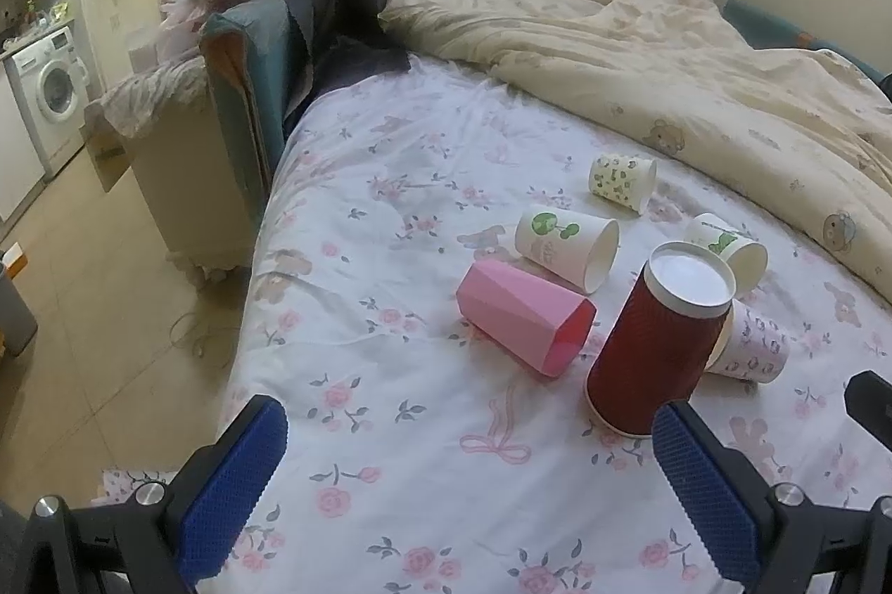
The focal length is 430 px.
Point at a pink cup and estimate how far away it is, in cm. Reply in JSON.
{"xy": [523, 315], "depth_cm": 29.9}
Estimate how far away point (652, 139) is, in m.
0.578
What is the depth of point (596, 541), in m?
0.227
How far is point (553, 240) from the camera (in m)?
0.371
